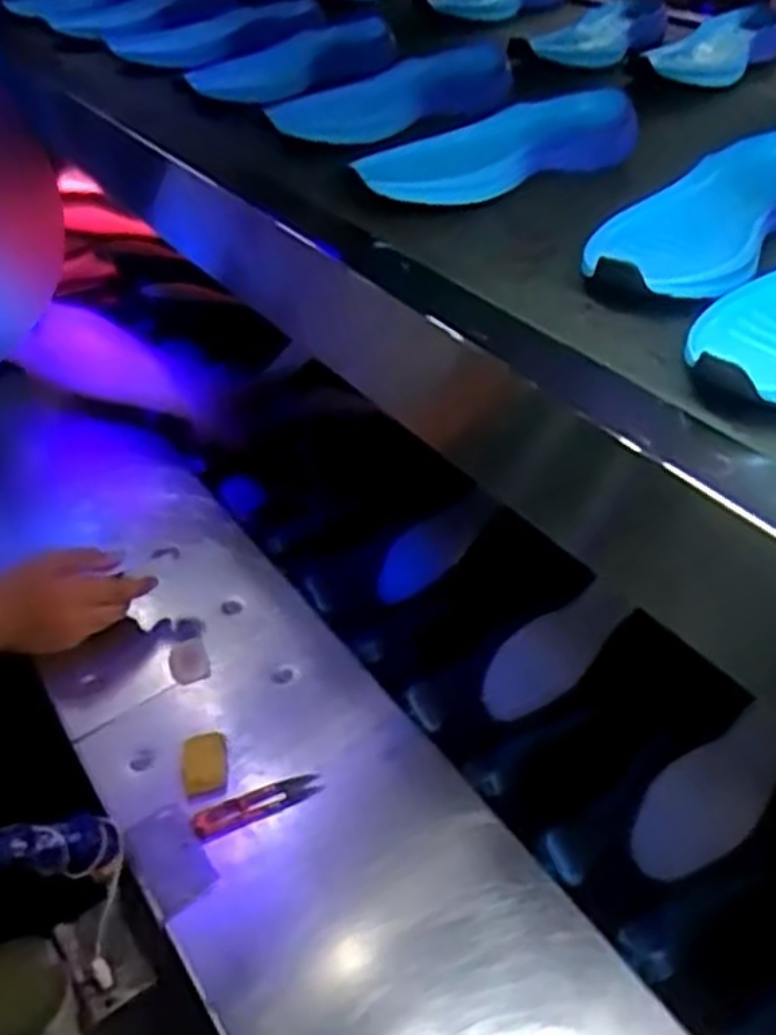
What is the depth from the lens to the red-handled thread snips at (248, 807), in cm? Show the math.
Opposite edges: (192, 830), (319, 782)
True size parallel to the image plane ≈ 10.9 cm
Size in the image = √((319 − 192)² + (830 − 782)²) = 136 px
Focal length ≈ 920 px
Depth = focal length × true size / size in the image = 920 × 10.9 / 136 = 73.7 cm
